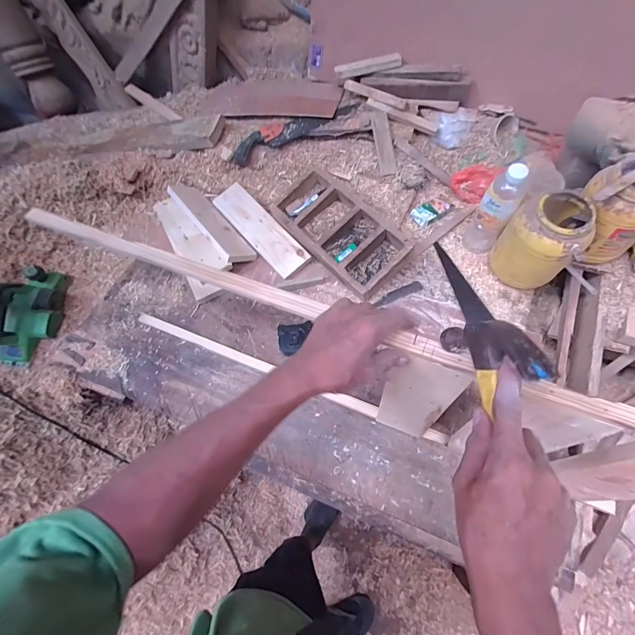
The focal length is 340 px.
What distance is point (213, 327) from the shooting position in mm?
882

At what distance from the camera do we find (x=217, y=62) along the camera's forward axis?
118.1 centimetres

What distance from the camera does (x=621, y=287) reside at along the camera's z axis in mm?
818

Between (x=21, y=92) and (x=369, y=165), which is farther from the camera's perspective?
(x=21, y=92)

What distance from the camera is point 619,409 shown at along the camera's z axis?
0.36 m

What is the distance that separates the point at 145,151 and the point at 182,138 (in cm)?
12.9

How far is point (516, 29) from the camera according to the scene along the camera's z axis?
2.920 ft

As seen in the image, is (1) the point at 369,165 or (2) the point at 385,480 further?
(1) the point at 369,165

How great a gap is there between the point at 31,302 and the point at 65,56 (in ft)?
4.06

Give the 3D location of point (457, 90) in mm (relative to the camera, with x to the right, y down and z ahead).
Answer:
(388, -630, 943)

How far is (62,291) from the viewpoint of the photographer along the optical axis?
91.3cm

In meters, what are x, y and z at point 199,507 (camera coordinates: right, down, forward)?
(-0.111, 0.179, 0.320)

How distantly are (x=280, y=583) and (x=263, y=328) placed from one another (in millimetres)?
539

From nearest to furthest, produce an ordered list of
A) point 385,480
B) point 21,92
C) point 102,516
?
point 102,516
point 385,480
point 21,92

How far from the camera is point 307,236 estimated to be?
892 millimetres

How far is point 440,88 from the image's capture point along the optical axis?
0.95 metres

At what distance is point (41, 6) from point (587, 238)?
1.91 m

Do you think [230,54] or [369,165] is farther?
[230,54]

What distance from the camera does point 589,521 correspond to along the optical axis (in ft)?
3.15

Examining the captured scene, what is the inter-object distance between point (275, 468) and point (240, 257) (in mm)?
642

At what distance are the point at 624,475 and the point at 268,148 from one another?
3.579 ft

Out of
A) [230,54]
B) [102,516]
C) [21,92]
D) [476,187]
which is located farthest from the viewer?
[21,92]

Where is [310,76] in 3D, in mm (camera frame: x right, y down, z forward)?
(-22, -771, 1088)
